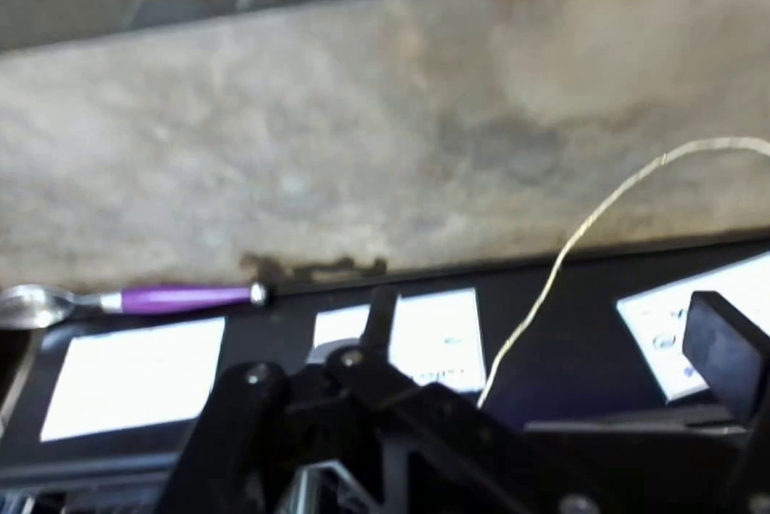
Estimate the actual length of the white label at (x=135, y=380). -> 9.6 centimetres
